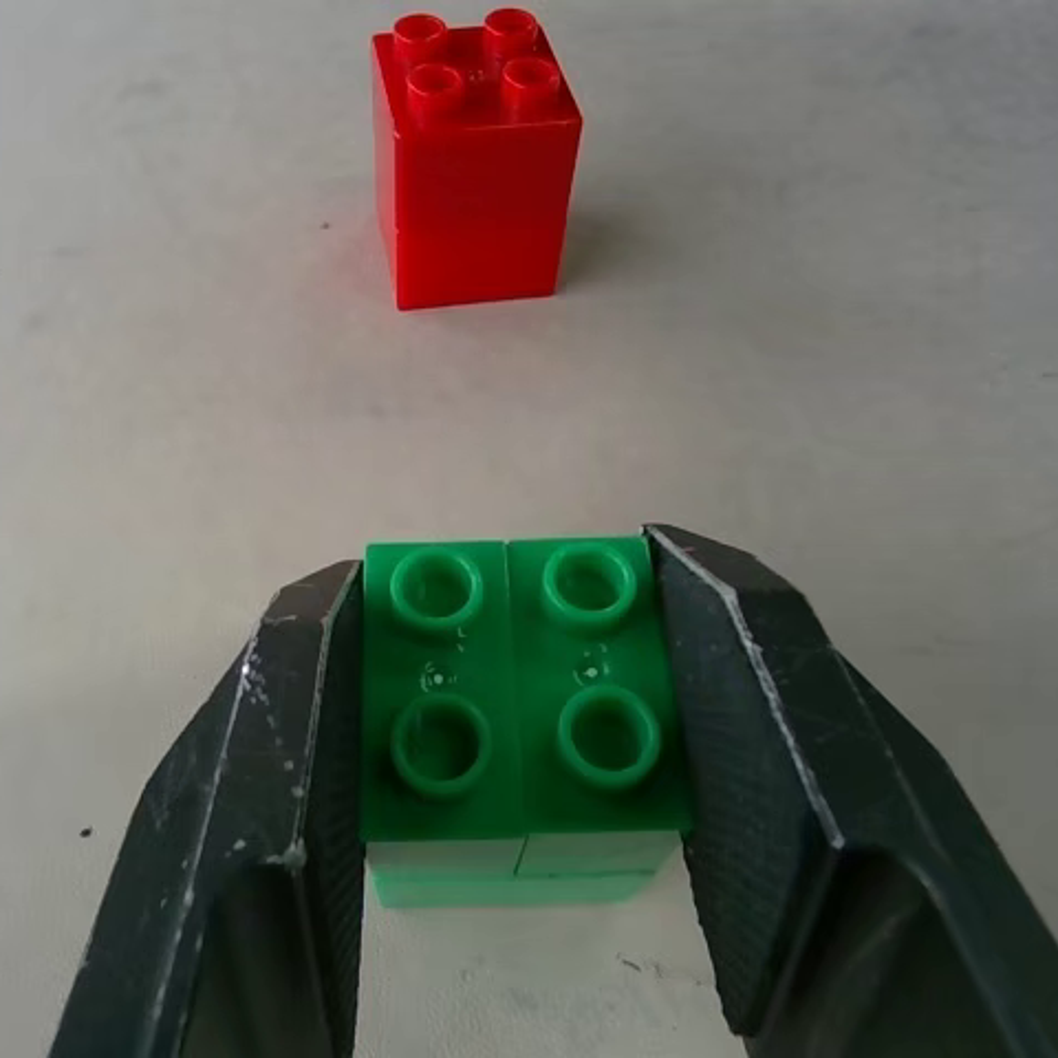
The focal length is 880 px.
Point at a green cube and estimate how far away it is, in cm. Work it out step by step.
Pixel: (516, 699)
Endpoints: (519, 541), (529, 902)
Span in pixels = sqrt((529 - 519)**2 + (902 - 541)**2) = 361 px
True span ~ 3.8 cm
Distance = focal length * true span / span in pixels = 880 * 3.8 / 361 = 9.3 cm
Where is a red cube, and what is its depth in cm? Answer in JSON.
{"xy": [470, 164], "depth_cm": 14.3}
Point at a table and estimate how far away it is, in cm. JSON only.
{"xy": [51, 441], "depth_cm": 14.7}
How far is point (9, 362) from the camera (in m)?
0.158
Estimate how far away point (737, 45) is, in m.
0.207
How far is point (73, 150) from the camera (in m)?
0.191
